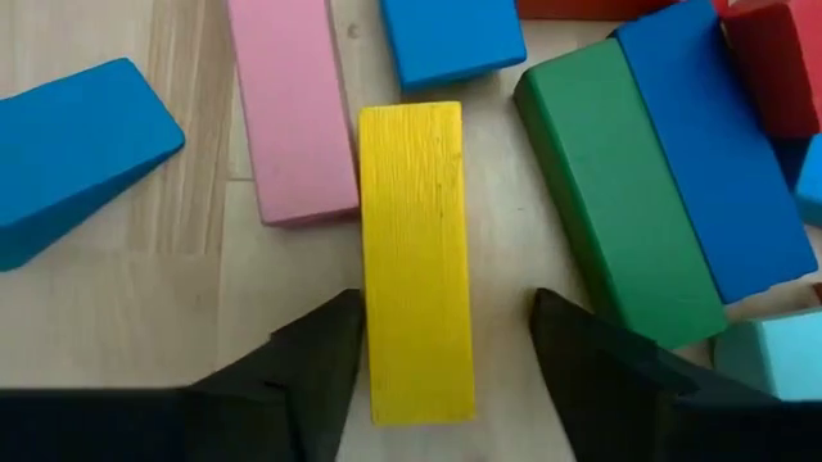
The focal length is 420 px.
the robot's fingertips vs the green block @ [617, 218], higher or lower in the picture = lower
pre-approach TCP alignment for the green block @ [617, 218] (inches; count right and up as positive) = (1.5, 0.9)
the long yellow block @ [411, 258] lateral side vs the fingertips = left
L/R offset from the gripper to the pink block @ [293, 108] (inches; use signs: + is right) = -1.6
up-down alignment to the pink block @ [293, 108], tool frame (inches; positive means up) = 1.9
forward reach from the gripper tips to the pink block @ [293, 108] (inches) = 0.5
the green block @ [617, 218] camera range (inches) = 3.9
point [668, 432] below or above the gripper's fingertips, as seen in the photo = below
